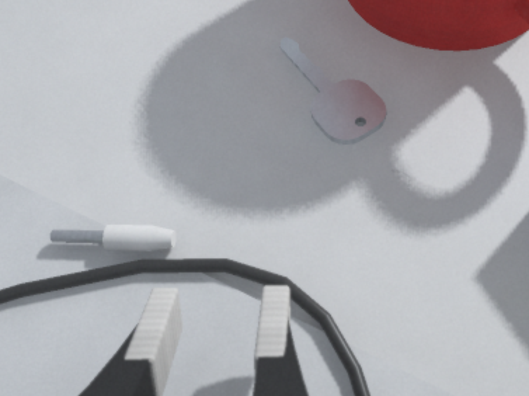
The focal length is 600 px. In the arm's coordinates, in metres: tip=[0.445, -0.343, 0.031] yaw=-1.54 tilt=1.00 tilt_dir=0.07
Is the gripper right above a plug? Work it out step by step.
Plug: at (119, 238)
Going straight down, the gripper lands at: (233, 327)
Gap right in the picture ≈ -0.035 m
Gap up in the picture ≈ 0.025 m
Picture right, in the arm's axes = (cos(yaw), sin(yaw)) = (cos(-1.54), sin(-1.54)) = (0.031, -1.000)
Picture up, in the arm's axes = (-sin(yaw), cos(yaw)) = (1.000, 0.031)
Move = gap right * picture right + gap up * picture up = -0.035 * (0.031, -1.000) + 0.025 * (1.000, 0.031) = (0.024, 0.036) m
Target = tip + move = (0.445, -0.343) + (0.024, 0.036) = (0.469, -0.307) m
Length of the move = sqrt(0.024^2 + 0.036^2) = 0.043 m
Lined up (within 0.02 m)? 0.043 >= 0.02, so no
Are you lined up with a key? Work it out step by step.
Key: at (338, 101)
Going straight down, the gripper lands at: (233, 327)
Gap right in the picture ≈ 0.032 m
Gap up in the picture ≈ 0.078 m
Picture right, in the arm's axes = (cos(yaw), sin(yaw)) = (cos(-1.54), sin(-1.54)) = (0.031, -1.000)
Picture up, in the arm's axes = (-sin(yaw), cos(yaw)) = (1.000, 0.031)
Move = gap right * picture right + gap up * picture up = 0.032 * (0.031, -1.000) + 0.078 * (1.000, 0.031) = (0.079, -0.030) m
Target = tip + move = (0.445, -0.343) + (0.079, -0.030) = (0.524, -0.373) m
Length of the move = sqrt(0.079^2 + (-0.030)^2) = 0.085 m
Lined up (within 0.02 m)? 0.085 >= 0.02, so no
